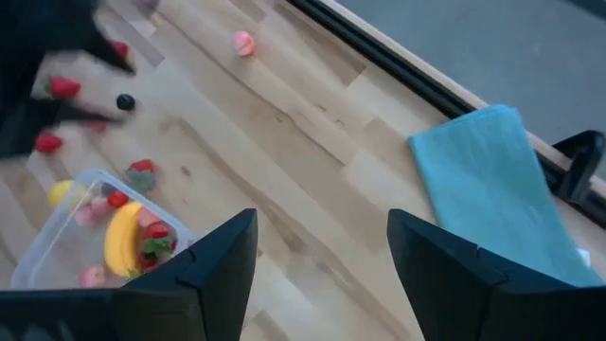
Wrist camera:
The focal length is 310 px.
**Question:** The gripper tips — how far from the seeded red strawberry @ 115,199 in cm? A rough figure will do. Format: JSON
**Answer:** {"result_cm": 40}

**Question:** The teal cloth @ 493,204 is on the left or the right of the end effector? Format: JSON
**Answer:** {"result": "right"}

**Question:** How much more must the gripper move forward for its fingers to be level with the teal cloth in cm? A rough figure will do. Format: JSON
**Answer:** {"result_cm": 21}

